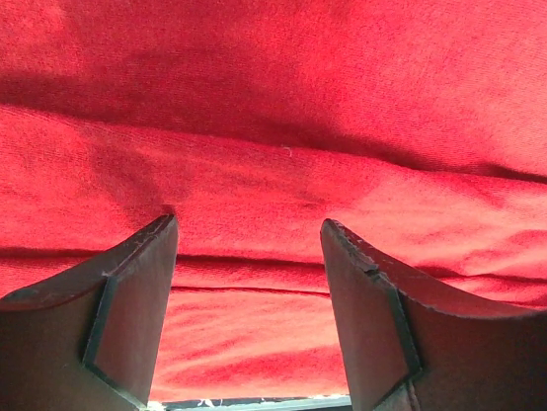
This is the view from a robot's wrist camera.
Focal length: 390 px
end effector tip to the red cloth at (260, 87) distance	0.055 m.
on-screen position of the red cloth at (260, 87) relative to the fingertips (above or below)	Above.
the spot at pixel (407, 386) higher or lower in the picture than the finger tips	Lower.
